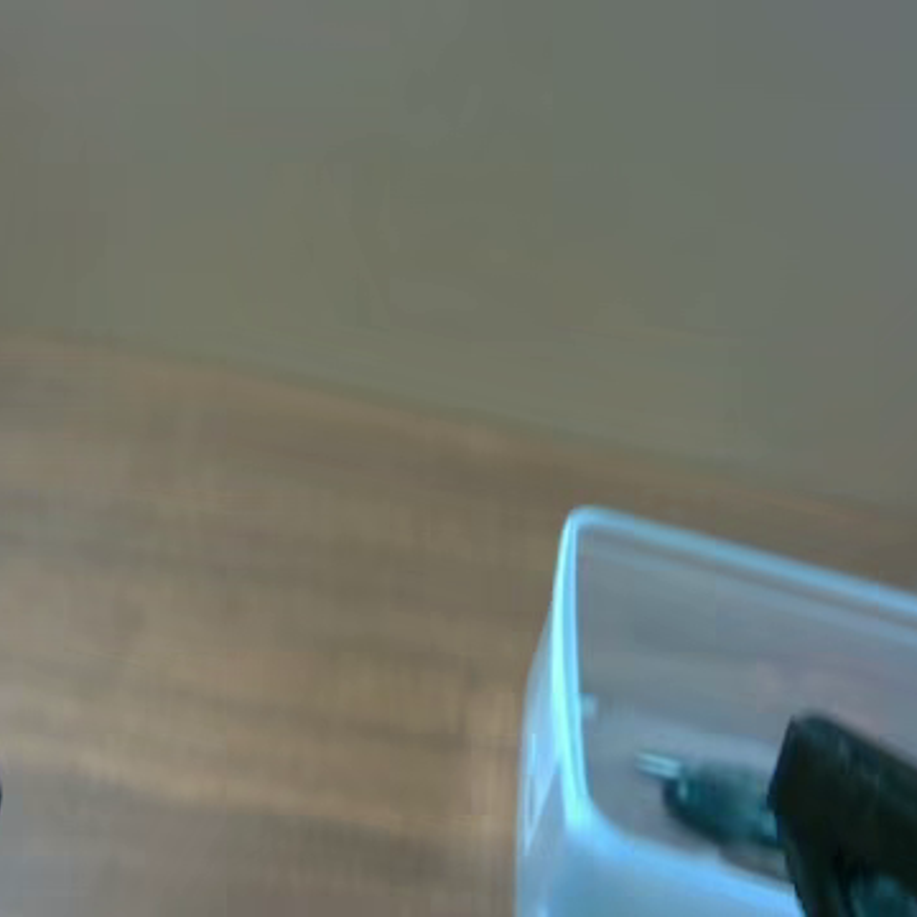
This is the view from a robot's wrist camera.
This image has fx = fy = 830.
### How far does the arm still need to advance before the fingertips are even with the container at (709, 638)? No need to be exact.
269mm

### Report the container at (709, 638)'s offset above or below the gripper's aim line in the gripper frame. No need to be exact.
194mm down

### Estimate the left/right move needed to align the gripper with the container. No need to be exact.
161mm to the right

